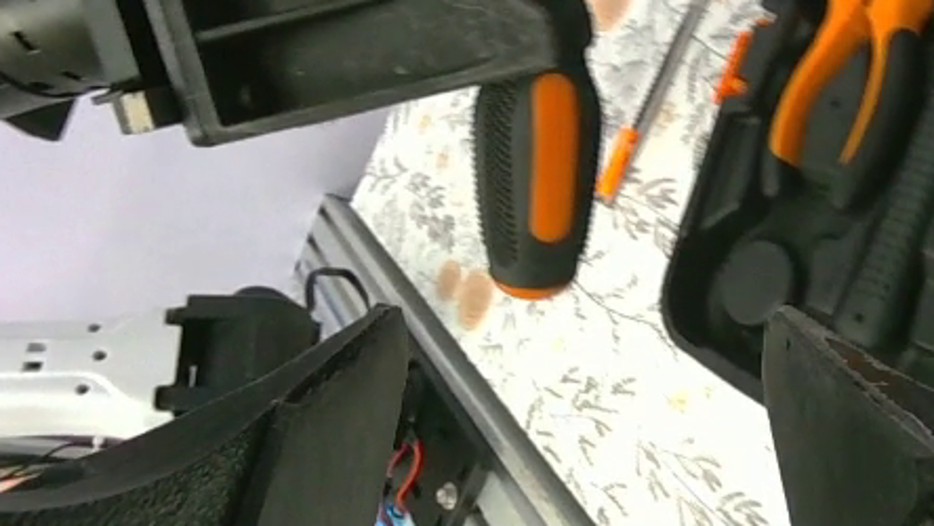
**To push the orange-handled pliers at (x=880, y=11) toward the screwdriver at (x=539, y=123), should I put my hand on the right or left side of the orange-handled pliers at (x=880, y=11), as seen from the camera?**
Right.

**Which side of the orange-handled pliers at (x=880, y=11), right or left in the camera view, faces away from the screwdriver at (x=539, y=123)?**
Right.

